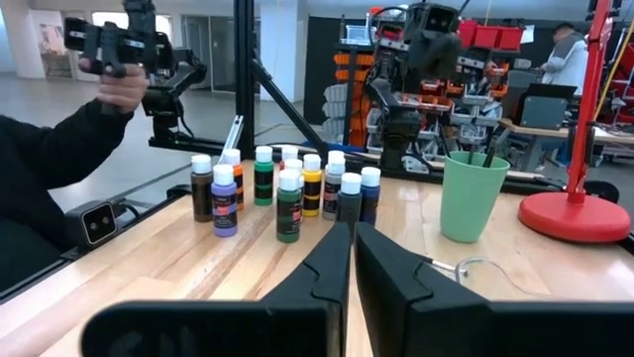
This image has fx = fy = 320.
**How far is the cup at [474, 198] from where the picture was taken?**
About 44.5 centimetres

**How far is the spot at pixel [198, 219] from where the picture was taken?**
About 49.0 centimetres

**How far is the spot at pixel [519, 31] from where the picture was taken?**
About 188.8 centimetres

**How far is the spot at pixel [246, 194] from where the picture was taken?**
About 59.5 centimetres

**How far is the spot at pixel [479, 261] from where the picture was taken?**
About 43.5 centimetres

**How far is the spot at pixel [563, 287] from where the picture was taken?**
About 38.9 centimetres

